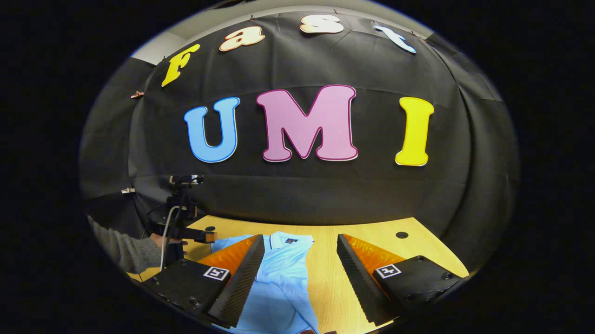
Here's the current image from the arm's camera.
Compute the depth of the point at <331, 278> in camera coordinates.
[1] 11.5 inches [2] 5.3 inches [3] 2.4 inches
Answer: 1
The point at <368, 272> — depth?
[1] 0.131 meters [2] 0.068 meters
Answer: 2
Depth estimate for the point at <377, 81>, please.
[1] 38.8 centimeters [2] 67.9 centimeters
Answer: 1
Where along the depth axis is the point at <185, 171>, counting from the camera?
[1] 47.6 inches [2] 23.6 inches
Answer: 2
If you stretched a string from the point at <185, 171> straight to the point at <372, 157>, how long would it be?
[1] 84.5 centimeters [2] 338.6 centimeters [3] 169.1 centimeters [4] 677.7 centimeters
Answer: 1
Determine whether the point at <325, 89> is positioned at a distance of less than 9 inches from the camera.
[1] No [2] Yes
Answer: 1
